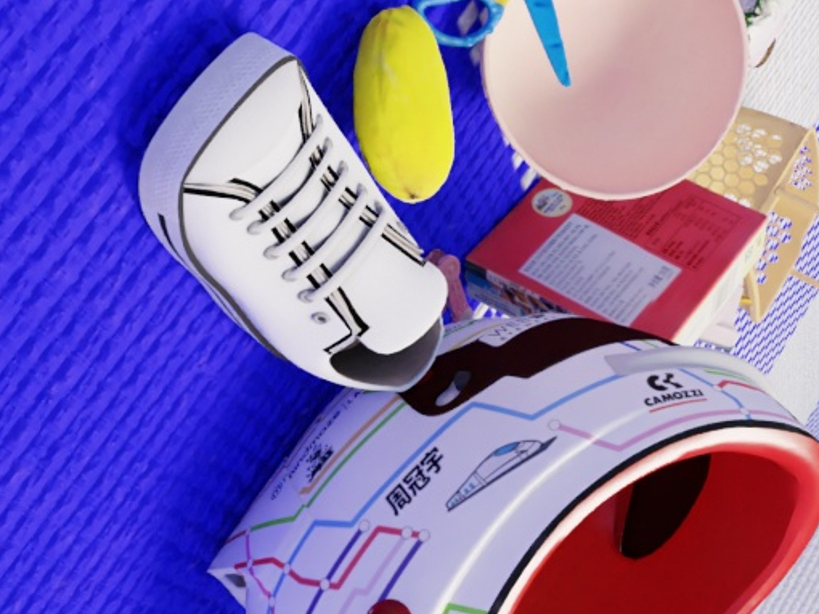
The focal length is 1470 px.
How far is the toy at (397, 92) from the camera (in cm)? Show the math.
Opposite edges: (390, 8), (412, 203)
Actual size ≈ 9.3 cm
Size in the image = sqrt((412 - 390)^2 + (203 - 8)^2) = 196 px
Depth = focal length * actual size / size in the image = 1470 * 9.3 / 196 = 69.8 cm
